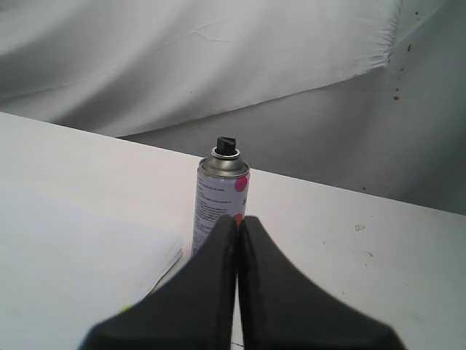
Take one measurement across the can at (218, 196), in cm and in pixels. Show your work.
Physical size ~ 5.7 cm
Edges: (196, 195), (246, 199)
Size in the image = sqrt((246 - 196)**2 + (199 - 195)**2) = 50 px
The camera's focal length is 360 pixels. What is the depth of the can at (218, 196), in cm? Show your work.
Distance = focal length * physical size / size in the image = 360 * 5.7 / 50 = 41.0 cm
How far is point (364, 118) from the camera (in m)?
0.92
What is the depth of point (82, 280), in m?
0.39
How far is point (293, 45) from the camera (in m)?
0.89
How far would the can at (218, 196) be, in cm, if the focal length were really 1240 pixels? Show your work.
Distance = focal length * physical size / size in the image = 1240 * 5.7 / 50 = 141.4 cm
